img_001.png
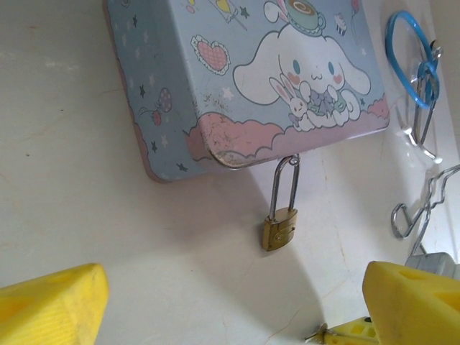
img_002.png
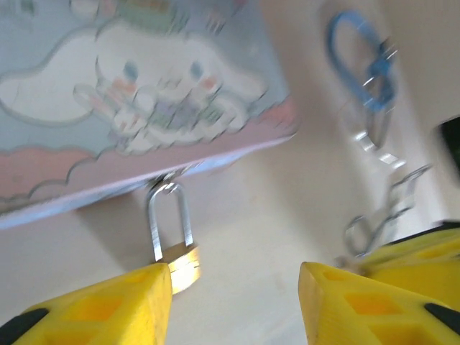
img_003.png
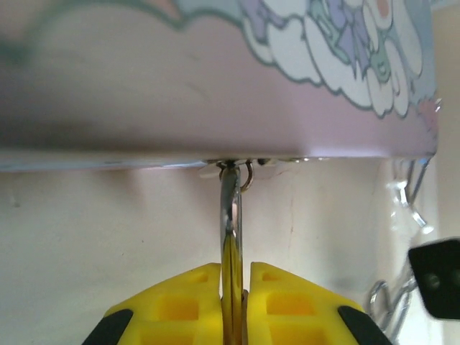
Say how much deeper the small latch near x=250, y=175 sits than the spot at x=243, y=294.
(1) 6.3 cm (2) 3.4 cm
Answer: (1) 6.3 cm
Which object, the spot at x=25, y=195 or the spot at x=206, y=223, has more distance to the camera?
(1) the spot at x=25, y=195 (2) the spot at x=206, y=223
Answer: (2) the spot at x=206, y=223
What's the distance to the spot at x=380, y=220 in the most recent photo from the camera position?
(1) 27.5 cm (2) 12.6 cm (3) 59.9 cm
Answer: (1) 27.5 cm
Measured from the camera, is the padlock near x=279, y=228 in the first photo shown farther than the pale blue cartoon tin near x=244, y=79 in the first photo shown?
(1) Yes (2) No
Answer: (1) Yes
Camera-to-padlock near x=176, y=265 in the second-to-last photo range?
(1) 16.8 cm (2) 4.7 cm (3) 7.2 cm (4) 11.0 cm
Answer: (1) 16.8 cm
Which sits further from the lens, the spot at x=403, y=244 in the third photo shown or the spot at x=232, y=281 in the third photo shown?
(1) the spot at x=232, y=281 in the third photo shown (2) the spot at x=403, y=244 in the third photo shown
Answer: (2) the spot at x=403, y=244 in the third photo shown
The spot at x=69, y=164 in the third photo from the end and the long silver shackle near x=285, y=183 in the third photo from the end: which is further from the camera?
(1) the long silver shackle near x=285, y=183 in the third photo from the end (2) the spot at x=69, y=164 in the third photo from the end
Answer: (1) the long silver shackle near x=285, y=183 in the third photo from the end
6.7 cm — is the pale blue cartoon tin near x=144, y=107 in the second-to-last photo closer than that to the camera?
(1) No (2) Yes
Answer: (1) No
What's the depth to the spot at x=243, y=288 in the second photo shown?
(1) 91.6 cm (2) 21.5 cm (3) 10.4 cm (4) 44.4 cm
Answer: (2) 21.5 cm
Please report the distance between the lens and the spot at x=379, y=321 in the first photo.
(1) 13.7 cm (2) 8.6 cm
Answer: (2) 8.6 cm
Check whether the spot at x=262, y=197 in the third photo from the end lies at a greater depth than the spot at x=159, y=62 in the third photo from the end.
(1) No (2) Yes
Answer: (2) Yes
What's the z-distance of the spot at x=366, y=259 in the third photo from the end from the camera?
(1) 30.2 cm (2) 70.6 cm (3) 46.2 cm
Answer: (1) 30.2 cm
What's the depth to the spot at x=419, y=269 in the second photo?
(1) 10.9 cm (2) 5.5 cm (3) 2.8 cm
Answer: (1) 10.9 cm
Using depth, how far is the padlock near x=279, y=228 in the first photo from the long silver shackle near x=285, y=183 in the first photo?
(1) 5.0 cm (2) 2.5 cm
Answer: (1) 5.0 cm
